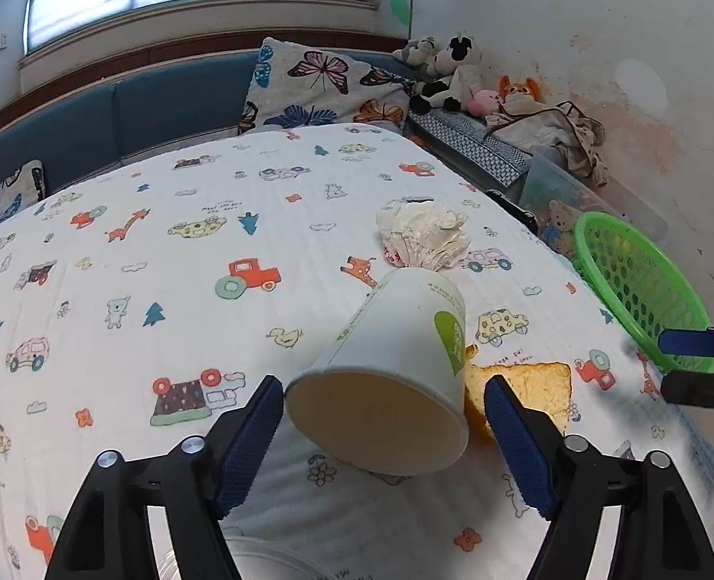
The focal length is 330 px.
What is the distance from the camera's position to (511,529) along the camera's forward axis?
0.114 metres

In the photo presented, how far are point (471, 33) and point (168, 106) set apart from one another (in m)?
1.183

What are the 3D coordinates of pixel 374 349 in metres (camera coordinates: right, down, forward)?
(0.006, 0.019, 0.103)

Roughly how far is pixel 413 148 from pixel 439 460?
15.45 inches

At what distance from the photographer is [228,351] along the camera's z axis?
6.70 inches

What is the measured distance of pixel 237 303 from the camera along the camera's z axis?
19.4 cm

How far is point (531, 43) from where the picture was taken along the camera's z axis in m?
0.787

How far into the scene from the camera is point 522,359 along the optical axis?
0.619 feet

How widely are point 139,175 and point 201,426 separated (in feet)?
1.001

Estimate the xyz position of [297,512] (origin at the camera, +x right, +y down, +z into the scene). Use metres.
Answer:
(-0.028, 0.098, 0.117)

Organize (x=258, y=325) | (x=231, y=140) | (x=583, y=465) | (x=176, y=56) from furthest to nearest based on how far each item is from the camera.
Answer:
(x=176, y=56), (x=231, y=140), (x=258, y=325), (x=583, y=465)

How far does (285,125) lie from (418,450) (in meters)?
1.015

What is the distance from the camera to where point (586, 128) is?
71.3 cm

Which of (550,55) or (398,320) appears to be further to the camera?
(550,55)

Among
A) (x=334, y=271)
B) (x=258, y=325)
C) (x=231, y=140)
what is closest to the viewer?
(x=258, y=325)

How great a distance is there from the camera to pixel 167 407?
0.462 ft

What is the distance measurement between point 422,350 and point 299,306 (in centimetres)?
11.1

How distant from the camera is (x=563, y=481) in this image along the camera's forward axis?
57 millimetres

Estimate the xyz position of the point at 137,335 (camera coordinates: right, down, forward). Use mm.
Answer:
(-136, 27, 166)

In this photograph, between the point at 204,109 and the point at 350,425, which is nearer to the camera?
the point at 350,425

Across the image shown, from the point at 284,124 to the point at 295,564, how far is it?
1046 millimetres

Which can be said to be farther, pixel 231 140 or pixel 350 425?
pixel 231 140

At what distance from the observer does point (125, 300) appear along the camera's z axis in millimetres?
182
